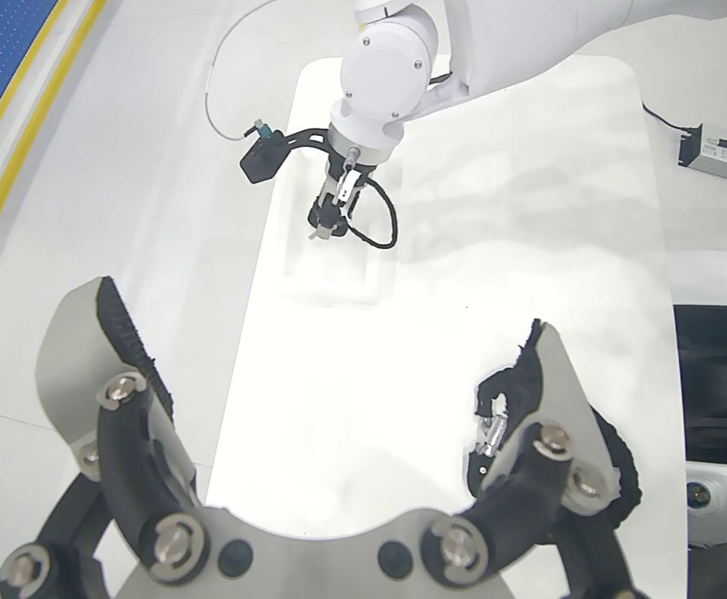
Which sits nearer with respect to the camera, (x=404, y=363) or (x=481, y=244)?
(x=404, y=363)

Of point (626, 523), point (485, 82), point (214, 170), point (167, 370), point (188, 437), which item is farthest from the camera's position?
point (214, 170)

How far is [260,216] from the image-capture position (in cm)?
133.1

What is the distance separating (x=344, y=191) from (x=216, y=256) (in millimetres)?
1000

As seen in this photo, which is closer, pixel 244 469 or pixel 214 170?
pixel 244 469

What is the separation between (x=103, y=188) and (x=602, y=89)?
1702 millimetres

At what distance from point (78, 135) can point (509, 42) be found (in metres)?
1.992

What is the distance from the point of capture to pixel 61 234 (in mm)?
1393

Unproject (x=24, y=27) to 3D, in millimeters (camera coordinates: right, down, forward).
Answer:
(-1704, -1386, 1589)

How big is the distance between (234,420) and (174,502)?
49.8 cm

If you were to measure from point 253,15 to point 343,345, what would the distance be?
1.920 meters

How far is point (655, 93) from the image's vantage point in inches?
55.85

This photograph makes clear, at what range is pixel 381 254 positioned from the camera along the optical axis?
0.589 meters

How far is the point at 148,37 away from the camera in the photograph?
1.748 metres

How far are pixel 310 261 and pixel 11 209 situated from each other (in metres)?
1.777

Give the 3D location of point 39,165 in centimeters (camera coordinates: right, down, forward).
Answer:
(-150.1, -62.8, 153.6)

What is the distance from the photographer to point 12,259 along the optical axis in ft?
4.518

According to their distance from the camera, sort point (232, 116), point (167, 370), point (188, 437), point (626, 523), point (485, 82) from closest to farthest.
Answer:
1. point (485, 82)
2. point (626, 523)
3. point (188, 437)
4. point (167, 370)
5. point (232, 116)

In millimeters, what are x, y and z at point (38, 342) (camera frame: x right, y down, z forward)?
(-1202, 162, 1239)

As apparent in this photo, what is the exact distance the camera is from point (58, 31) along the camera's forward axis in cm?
186.1

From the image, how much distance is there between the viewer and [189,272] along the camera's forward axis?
1.285 m

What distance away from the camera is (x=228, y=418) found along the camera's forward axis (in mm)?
524

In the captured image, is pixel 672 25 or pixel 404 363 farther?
pixel 672 25
